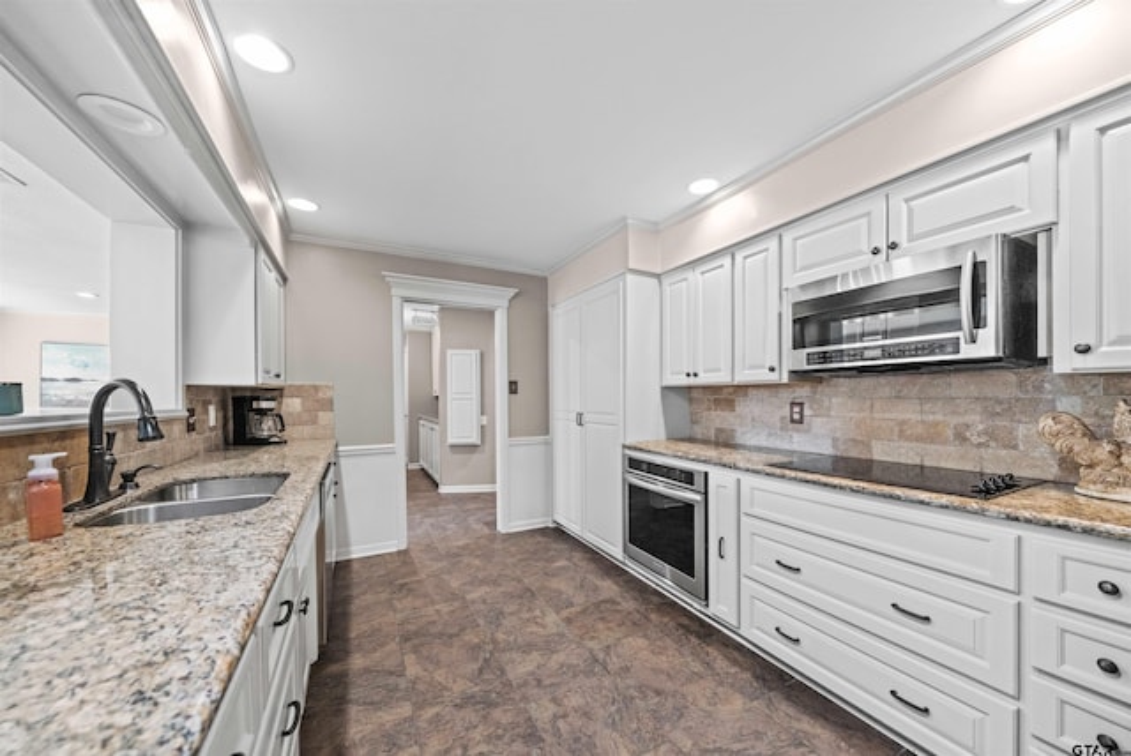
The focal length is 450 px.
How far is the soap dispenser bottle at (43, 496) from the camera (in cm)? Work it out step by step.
Edge pixels: (45, 453), (43, 540)
True span ≈ 21.0 cm
Apparent span = √((45 - 43)² + (540 - 453)²) = 87 px
Depth = focal length × true span / apparent span = 450 × 21.0 / 87 = 108.6 cm
